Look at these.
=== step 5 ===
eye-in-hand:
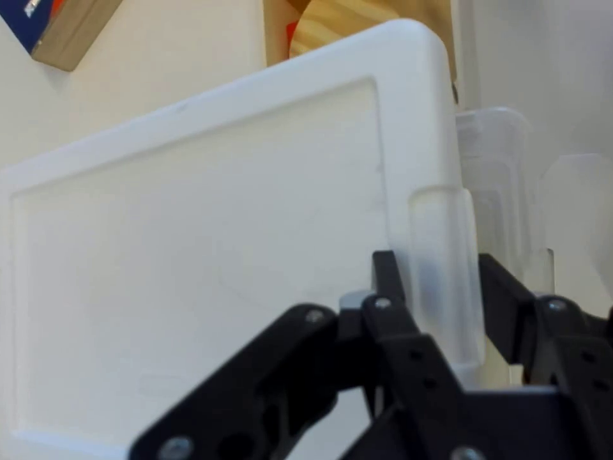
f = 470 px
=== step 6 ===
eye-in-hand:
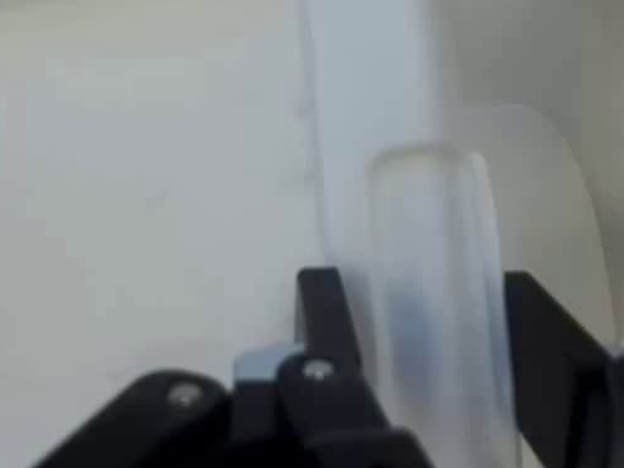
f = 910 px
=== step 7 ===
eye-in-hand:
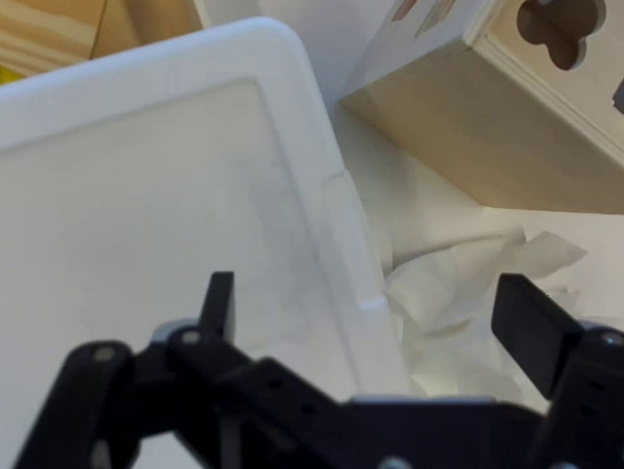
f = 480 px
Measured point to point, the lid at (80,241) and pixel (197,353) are 8.5 centimetres apart.
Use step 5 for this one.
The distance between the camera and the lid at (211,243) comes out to 21.8 centimetres.
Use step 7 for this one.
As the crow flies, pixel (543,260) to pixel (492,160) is 12.3 centimetres.
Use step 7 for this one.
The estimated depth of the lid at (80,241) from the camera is 16.5 centimetres.
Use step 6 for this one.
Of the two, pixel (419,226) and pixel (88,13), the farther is pixel (88,13).
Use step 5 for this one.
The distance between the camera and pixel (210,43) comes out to 41.3 centimetres.
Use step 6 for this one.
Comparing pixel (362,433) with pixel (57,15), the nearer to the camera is pixel (362,433).
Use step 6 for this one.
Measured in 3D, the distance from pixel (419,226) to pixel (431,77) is 2.9 centimetres.
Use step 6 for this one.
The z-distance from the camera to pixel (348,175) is 17.2 centimetres.
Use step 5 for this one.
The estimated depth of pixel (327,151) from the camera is 18.4 centimetres.
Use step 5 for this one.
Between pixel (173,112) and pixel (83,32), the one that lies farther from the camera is pixel (83,32).
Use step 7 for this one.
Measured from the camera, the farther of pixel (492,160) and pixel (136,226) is pixel (492,160).
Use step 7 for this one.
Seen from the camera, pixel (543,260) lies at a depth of 36.7 centimetres.
